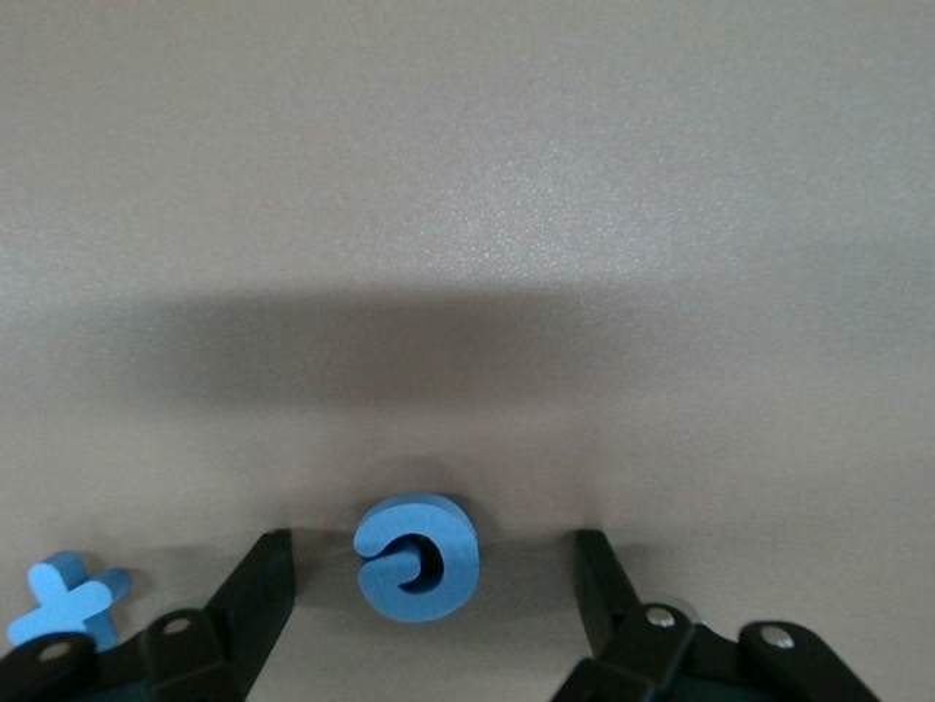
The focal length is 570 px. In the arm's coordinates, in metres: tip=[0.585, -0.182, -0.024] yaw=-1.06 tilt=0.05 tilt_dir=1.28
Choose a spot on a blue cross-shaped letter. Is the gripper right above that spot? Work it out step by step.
Blue cross-shaped letter: pixel (76, 600)
Where the gripper would land: (433, 559)
Gap right in the picture ≈ -0.088 m
Gap up in the picture ≈ 0.000 m
Picture right, in the arm's axes = (cos(yaw), sin(yaw)) = (cos(-1.06), sin(-1.06)) = (0.489, -0.872)
Picture up, in the arm's axes = (-sin(yaw), cos(yaw)) = (0.872, 0.489)
Move = gap right × picture right + gap up × picture up = -0.088 × (0.489, -0.872) + 0.000 × (0.872, 0.489) = (-0.043, 0.077) m
New position = tip + move = (0.585, -0.182) + (-0.043, 0.077) = (0.542, -0.105) m
Distance to move = √((-0.043)² + 0.077²) = 0.088 m
Lined up (within 0.02 m)? 0.088 ≥ 0.02, so no
